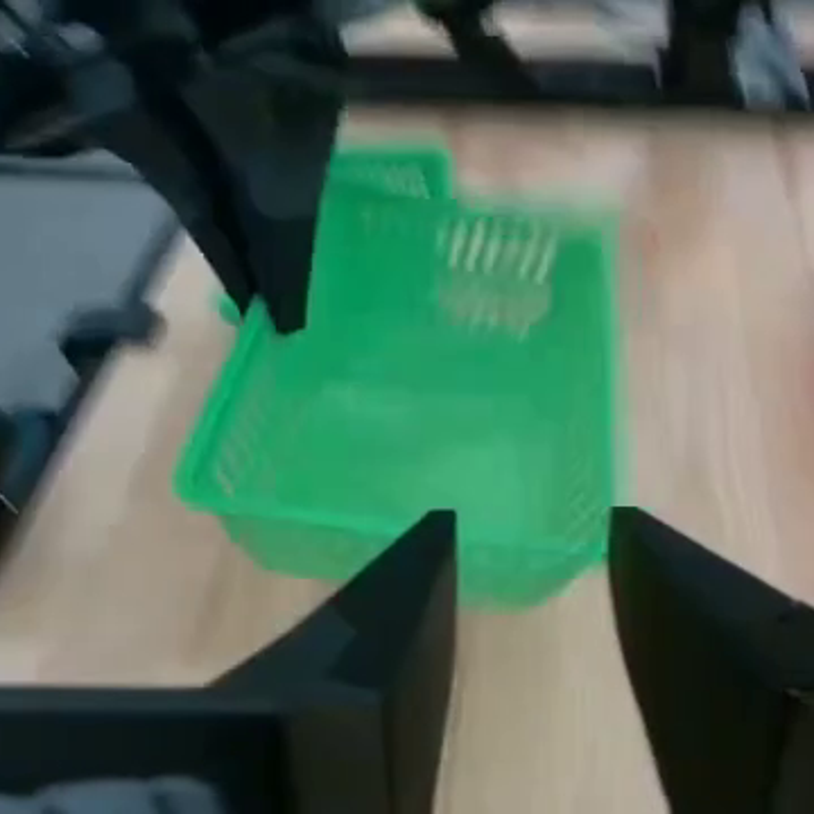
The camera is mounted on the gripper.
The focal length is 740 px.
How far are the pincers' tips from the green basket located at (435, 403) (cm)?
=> About 17.0 centimeters.
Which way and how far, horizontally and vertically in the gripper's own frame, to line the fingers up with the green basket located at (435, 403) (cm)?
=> 2.1 centimeters to the left and 3.8 centimeters down.
